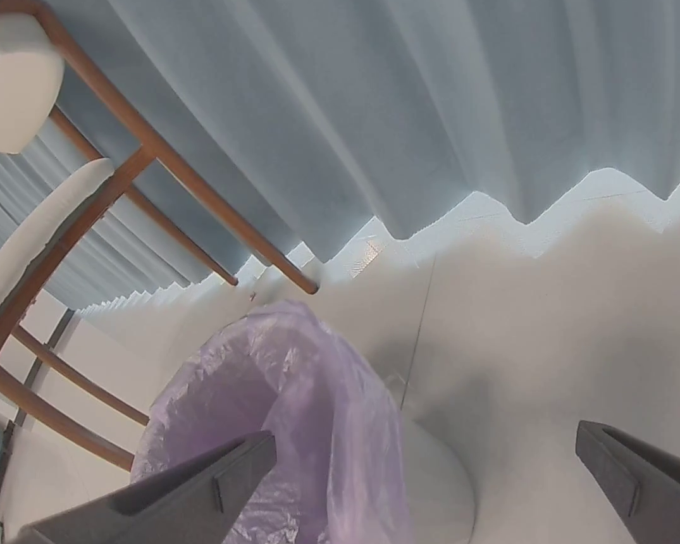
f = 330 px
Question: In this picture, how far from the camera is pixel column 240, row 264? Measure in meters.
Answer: 0.851m

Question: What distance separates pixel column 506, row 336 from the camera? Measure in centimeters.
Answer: 35.8cm

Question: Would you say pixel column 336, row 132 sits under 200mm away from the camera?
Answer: no

